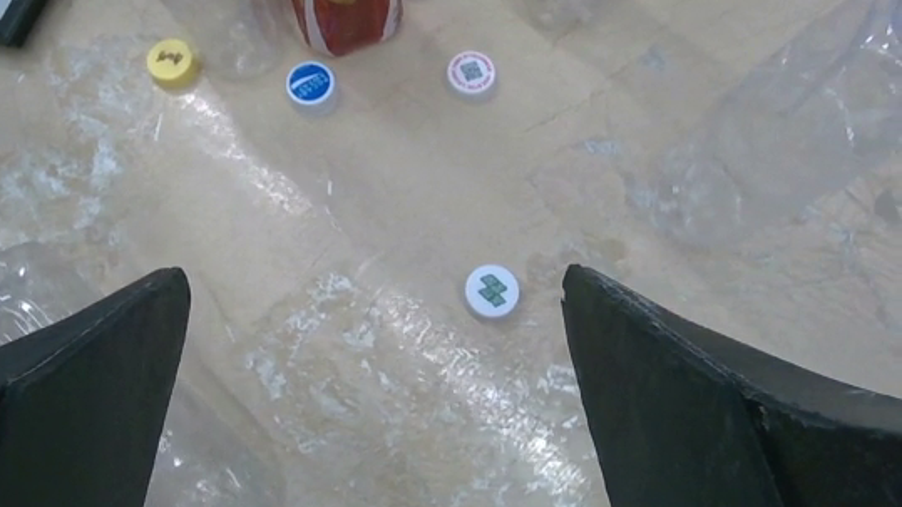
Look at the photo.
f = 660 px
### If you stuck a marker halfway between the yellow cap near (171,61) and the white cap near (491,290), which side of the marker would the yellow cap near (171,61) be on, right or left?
left

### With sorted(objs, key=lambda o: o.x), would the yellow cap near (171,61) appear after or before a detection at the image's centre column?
before

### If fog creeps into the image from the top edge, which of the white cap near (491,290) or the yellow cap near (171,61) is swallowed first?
the yellow cap

